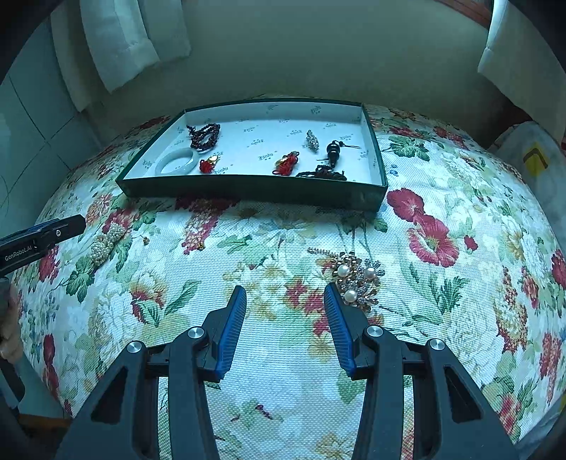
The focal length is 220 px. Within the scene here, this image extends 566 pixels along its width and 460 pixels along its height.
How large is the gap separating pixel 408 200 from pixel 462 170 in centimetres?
15.6

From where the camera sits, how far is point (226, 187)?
208mm

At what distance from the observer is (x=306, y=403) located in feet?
0.376

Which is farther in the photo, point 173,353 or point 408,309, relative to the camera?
point 408,309

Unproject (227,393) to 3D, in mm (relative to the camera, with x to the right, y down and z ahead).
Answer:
(-41, 111, 121)

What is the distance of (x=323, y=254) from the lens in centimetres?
18.1

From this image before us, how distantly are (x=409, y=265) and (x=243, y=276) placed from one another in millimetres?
144

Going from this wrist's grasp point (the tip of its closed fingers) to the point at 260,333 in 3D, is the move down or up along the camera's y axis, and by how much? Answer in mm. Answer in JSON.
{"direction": "down", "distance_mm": 34}

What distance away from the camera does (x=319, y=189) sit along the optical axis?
0.624 ft

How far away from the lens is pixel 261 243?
192 mm

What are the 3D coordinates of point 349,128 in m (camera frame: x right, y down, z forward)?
(0.100, -0.168, 0.298)

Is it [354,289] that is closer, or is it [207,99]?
[354,289]

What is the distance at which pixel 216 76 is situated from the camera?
44.1cm

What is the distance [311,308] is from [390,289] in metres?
0.066

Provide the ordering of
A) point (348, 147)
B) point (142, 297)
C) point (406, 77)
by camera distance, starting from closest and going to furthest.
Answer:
point (142, 297) < point (348, 147) < point (406, 77)

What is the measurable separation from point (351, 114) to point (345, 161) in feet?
0.413

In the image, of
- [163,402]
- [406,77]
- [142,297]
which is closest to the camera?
[163,402]

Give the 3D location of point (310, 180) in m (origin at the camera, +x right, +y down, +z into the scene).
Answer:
(0.021, -0.048, 0.184)

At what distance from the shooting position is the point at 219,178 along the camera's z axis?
19.8 cm

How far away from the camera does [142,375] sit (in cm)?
5.1

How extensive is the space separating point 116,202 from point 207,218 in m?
0.179

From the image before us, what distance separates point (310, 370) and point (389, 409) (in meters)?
0.100

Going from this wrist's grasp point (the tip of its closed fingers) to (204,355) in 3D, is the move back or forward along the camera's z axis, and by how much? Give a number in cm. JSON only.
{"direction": "back", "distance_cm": 6.2}

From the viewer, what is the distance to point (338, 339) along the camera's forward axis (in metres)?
0.084

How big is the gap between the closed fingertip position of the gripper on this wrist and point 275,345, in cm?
4.3

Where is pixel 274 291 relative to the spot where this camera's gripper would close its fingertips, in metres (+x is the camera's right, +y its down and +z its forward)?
(-0.010, 0.006, 0.037)
